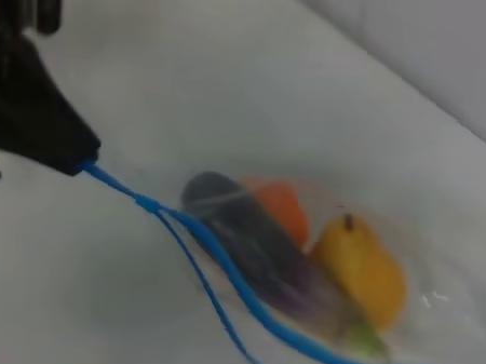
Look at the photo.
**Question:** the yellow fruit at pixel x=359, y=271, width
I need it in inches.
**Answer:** 1.7 inches

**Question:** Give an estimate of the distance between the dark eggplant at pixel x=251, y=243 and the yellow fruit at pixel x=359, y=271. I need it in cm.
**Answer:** 7.5 centimetres

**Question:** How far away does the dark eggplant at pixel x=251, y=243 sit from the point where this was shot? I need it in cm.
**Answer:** 44.9 centimetres

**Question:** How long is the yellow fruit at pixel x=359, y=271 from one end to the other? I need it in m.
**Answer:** 0.084 metres

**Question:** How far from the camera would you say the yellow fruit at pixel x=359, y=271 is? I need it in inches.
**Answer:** 17.3 inches

